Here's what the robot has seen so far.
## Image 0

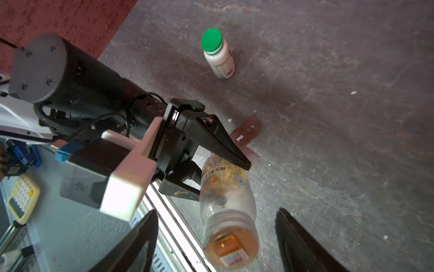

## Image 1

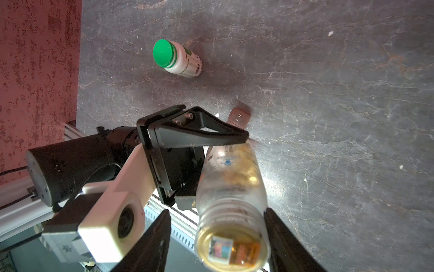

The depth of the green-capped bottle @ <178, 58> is 26.6 centimetres.
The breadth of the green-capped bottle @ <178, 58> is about 5.0 centimetres.
